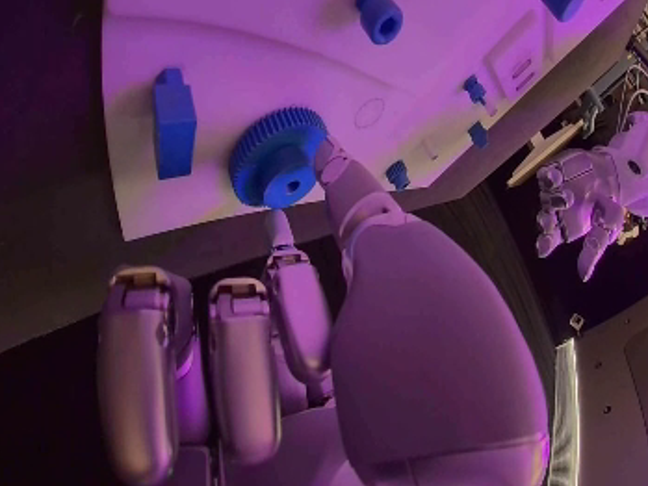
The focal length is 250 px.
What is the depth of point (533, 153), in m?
1.25
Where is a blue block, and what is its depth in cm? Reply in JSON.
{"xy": [173, 121], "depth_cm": 5.8}
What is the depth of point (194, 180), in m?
0.12
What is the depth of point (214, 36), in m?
0.07
